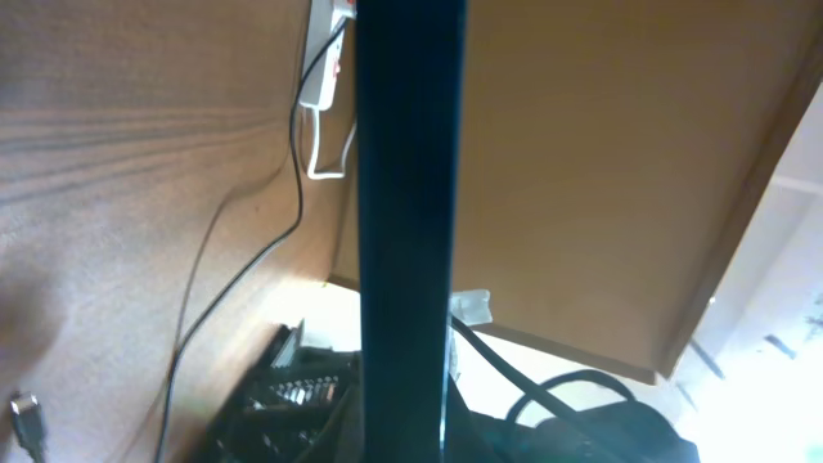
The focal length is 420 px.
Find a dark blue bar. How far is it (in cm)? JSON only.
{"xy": [409, 31], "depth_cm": 4.9}
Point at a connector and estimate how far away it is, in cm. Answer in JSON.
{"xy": [27, 412], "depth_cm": 19.6}
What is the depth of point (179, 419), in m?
0.365
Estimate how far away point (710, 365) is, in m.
2.472
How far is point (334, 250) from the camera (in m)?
0.912
